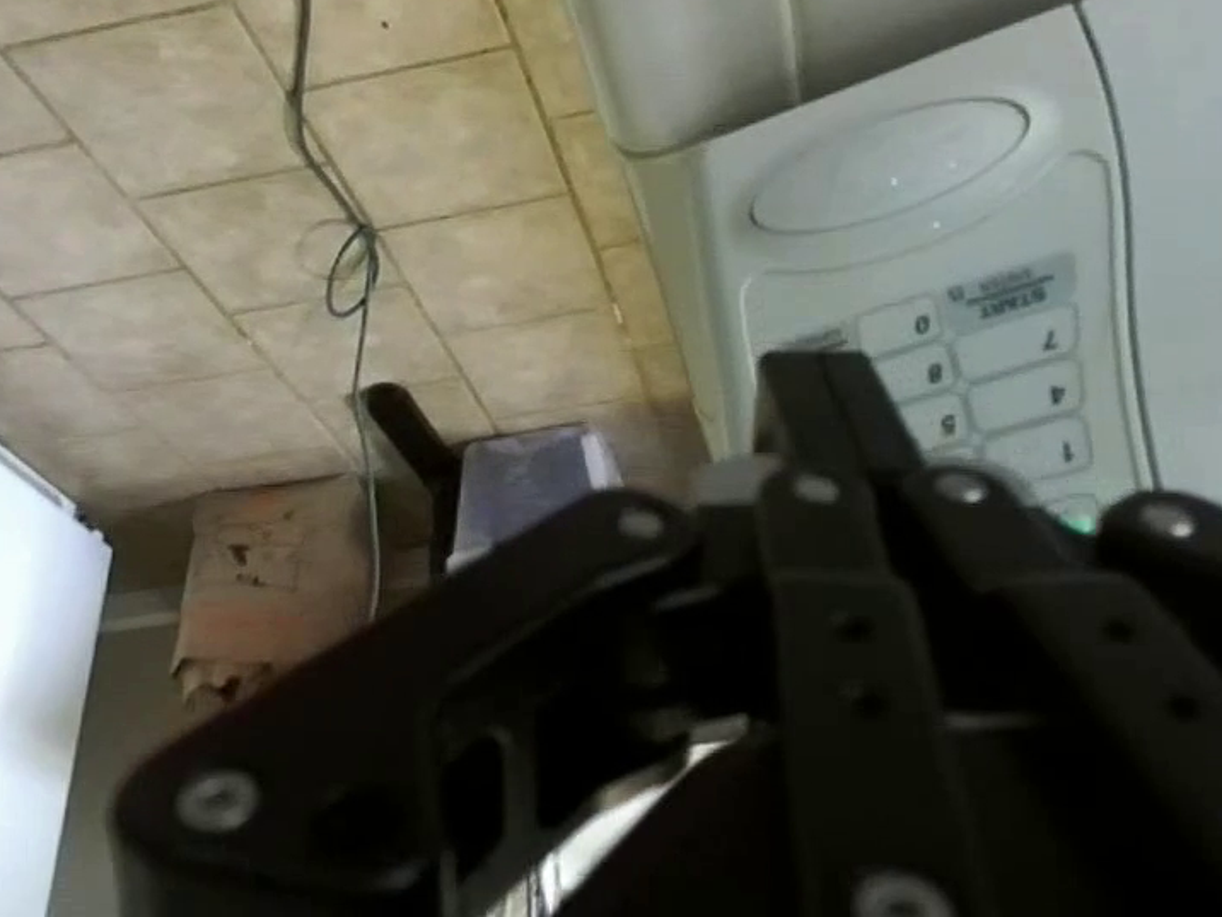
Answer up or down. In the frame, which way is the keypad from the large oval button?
down

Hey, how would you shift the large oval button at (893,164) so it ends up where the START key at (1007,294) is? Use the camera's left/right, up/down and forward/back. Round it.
0.02m right; 0.03m down; 0.02m back

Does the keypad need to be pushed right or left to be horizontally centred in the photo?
left

